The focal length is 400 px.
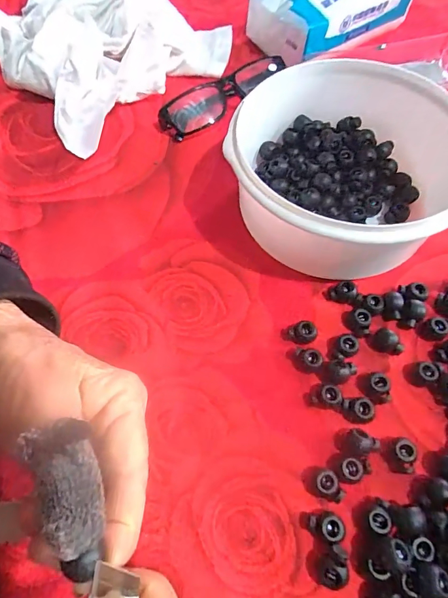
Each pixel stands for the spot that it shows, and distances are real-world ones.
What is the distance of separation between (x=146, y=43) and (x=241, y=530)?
1.292ft

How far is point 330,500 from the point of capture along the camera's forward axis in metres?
0.23

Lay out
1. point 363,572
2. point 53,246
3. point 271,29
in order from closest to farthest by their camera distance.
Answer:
point 363,572
point 53,246
point 271,29

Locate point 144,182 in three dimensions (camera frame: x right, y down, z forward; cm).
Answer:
(-7.0, -10.2, 34.5)

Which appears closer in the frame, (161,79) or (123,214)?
(123,214)

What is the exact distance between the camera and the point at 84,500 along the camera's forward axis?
0.15 m

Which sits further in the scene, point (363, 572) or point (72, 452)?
point (363, 572)

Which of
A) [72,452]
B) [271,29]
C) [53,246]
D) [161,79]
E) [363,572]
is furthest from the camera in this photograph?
[271,29]

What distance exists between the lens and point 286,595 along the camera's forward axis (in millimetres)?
215

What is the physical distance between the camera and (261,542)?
225mm

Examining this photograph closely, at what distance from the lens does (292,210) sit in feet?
0.78

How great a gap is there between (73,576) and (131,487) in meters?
0.03

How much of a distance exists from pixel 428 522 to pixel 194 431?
0.13 meters

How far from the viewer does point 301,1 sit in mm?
379

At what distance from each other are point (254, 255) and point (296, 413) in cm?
11.9

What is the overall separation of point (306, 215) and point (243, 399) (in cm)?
12.2

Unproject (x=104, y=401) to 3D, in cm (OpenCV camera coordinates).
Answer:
(-5.5, 4.7, 18.3)

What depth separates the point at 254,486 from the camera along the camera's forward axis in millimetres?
239

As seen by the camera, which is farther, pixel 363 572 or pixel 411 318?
pixel 411 318

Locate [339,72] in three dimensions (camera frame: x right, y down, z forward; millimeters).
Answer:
(89, -175, 308)

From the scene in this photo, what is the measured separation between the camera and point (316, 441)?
9.87 inches

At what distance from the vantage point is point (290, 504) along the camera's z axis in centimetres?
23.4

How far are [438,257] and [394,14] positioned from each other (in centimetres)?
30.7
